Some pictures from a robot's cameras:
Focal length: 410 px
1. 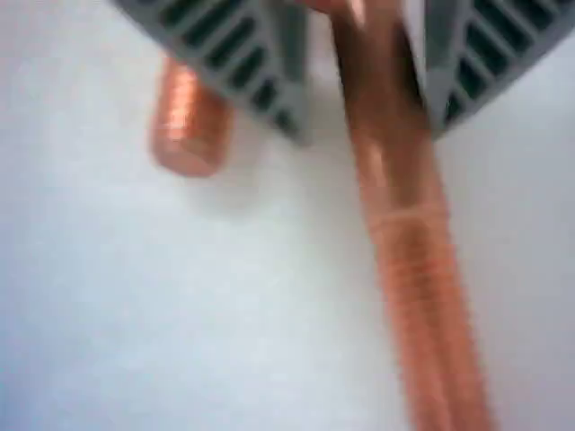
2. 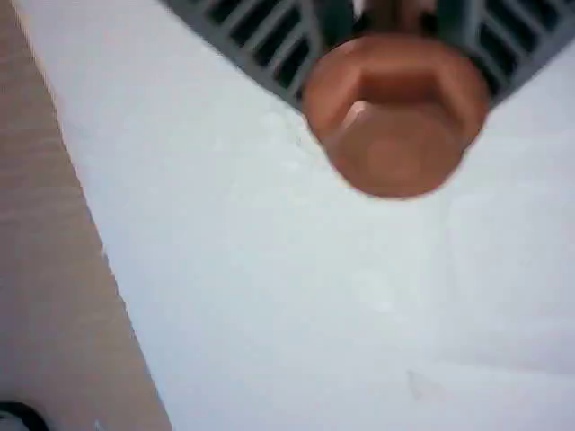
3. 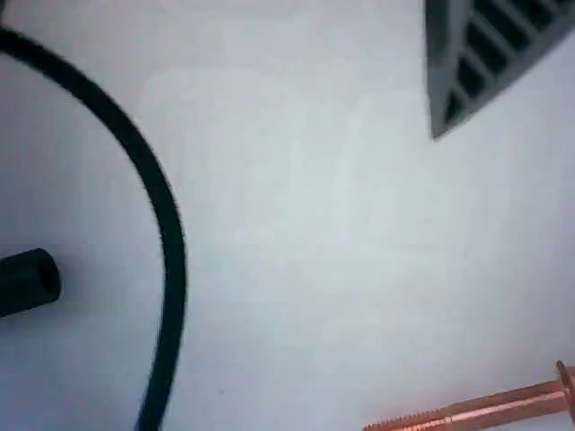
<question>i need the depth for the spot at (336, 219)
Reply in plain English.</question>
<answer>Depth: 0.277 m.</answer>
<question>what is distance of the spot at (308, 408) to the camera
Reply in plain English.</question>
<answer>It's about 0.274 m away.</answer>
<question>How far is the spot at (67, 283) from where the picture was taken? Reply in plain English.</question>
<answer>It's roughly 0.265 m from the lens.</answer>
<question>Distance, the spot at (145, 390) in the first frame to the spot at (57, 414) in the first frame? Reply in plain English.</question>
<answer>Somewhere around 0.039 m.</answer>
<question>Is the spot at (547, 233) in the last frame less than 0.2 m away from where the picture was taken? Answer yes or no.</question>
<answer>no</answer>
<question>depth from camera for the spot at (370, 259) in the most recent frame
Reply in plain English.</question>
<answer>About 0.278 m.</answer>
